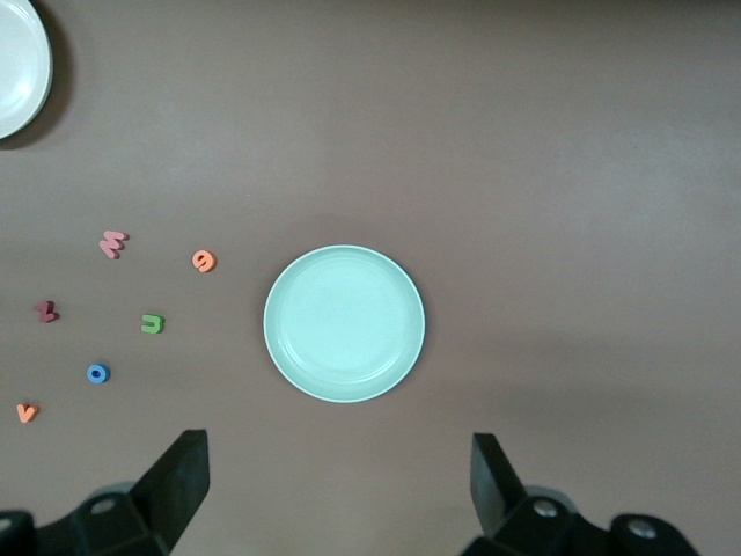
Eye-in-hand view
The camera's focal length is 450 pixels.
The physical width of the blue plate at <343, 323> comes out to 19.7 cm.
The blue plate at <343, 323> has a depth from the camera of 56.9 cm.
